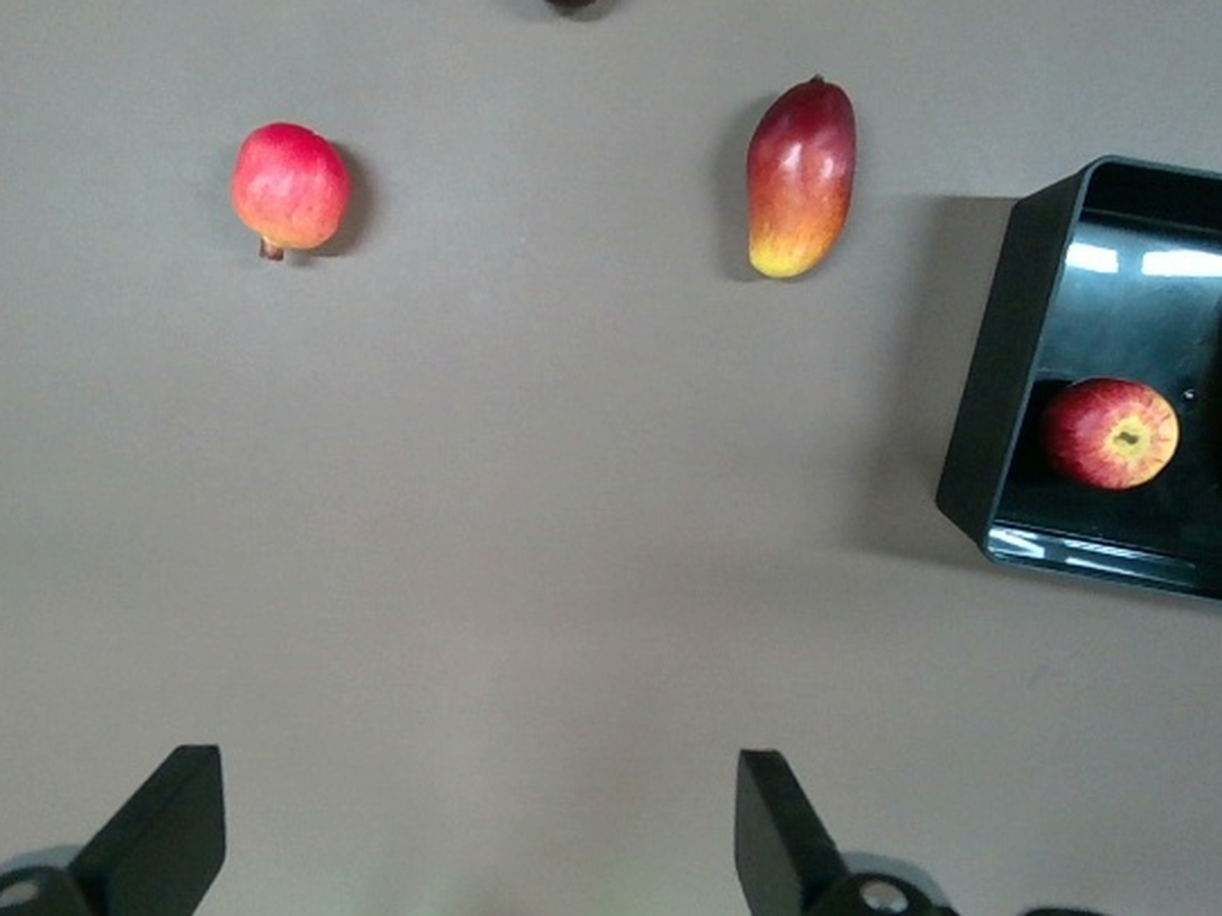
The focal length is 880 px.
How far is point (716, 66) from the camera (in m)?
0.583
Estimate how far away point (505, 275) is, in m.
0.617
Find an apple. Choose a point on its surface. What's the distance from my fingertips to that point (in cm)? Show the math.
Where the fingertips would meet: at (479, 796), depth: about 16.4 cm
Apple: at (1108, 428), depth: about 54.5 cm
Ahead = object depth - fingertip depth = 54.5 - 16.4 = 38.1 cm
Right of the fingertips: about 37.3 cm
Down from the fingertips: about -8.6 cm
Total distance = sqrt(ahead^2 + right^2 + down^2) = sqrt(38.1^2 + 37.3^2 + (-8.6)^2) = 54.0 cm
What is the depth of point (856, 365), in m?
0.613
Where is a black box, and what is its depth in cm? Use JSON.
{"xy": [1119, 282], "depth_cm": 59.1}
